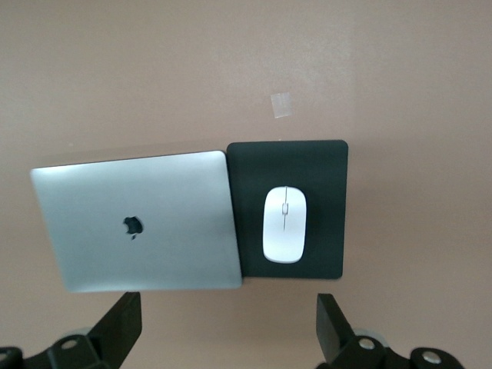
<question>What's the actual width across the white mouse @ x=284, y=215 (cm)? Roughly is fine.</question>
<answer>6 cm</answer>
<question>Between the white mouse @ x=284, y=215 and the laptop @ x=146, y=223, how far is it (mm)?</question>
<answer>203 mm</answer>
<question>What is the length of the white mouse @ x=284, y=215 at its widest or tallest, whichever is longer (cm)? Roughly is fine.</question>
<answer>11 cm</answer>
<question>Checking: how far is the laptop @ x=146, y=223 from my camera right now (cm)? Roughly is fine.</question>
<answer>44 cm</answer>
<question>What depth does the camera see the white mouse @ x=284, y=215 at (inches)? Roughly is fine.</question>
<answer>16 in</answer>
